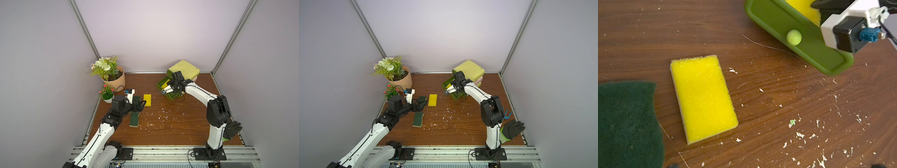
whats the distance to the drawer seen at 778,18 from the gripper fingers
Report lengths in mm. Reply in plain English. About 242 millimetres straight-line.
